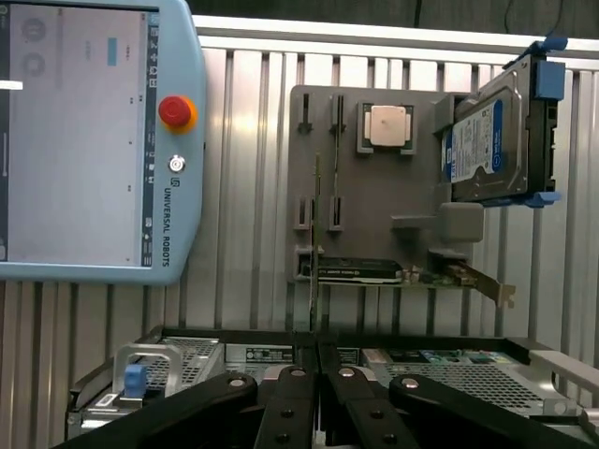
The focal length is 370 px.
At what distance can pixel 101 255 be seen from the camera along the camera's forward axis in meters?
0.377

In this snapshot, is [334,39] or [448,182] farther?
[334,39]

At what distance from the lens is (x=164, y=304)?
1.337 ft

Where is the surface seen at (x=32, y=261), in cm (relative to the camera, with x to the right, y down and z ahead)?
(-27.3, 3.3, 37.3)

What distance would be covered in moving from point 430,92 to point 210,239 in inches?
11.69

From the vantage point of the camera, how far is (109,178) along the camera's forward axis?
0.375 m

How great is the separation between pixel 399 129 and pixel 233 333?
11.09 inches

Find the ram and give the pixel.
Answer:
(314, 243)

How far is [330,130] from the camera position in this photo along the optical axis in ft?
1.329

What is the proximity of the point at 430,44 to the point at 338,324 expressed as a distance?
1.107 ft

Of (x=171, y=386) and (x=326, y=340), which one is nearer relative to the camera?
(x=326, y=340)

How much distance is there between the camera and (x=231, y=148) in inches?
16.14

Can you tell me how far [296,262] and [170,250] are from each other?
0.420 feet

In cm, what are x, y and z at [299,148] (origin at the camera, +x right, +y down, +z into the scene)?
(0.0, -8.9, 40.6)

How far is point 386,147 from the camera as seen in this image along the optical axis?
15.68 inches

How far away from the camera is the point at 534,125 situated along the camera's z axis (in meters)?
0.262

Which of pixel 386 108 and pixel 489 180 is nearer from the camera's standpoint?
pixel 489 180

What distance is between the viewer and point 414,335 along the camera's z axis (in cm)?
40.8
